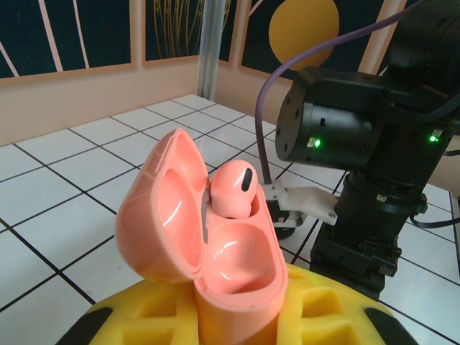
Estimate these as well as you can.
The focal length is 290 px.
I need the width of the pink earbud. Answer: 1.4 cm
What's the distance from my viewpoint to the pink earbud? Answer: 8.8 cm
What distance separates the salmon-pink charging case from the camera? Answer: 7.1 cm
